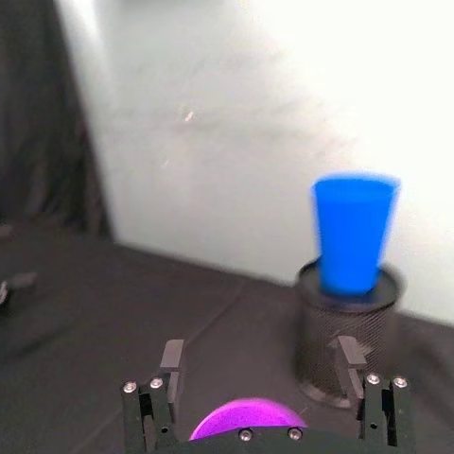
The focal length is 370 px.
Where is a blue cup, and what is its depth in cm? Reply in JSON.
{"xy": [353, 203], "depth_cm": 25.7}
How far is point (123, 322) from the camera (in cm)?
43.3
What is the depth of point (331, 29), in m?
0.63
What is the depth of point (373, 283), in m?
0.30
